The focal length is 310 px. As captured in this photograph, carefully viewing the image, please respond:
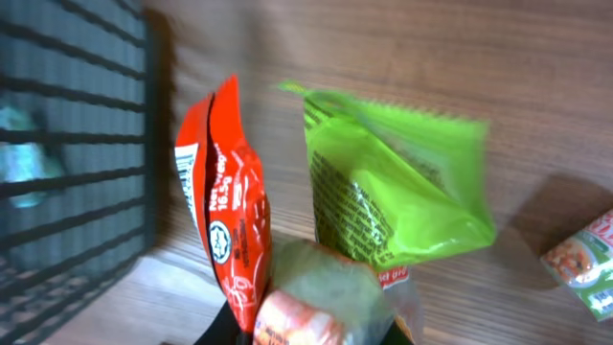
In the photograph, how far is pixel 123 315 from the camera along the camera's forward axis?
0.451 m

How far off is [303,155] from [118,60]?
228 mm

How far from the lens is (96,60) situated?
30.3 cm

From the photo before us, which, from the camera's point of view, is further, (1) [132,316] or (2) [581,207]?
(1) [132,316]

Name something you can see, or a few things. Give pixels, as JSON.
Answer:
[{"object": "snack packets", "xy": [383, 201]}]

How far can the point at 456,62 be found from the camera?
35.2 centimetres

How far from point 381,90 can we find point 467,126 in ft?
0.348

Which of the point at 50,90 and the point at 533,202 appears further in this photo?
the point at 533,202

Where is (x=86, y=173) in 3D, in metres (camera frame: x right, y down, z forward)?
(-0.226, 0.000, 0.315)

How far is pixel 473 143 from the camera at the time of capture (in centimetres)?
35.5

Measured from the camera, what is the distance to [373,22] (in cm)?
36.4

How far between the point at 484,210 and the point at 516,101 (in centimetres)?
12.8

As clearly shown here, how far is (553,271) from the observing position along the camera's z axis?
0.316 m

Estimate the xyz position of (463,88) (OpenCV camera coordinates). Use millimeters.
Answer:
(177, -97, 352)

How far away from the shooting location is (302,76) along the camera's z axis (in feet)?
1.252

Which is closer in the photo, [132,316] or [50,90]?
[50,90]

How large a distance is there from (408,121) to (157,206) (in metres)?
0.348

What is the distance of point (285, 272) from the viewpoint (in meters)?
0.071
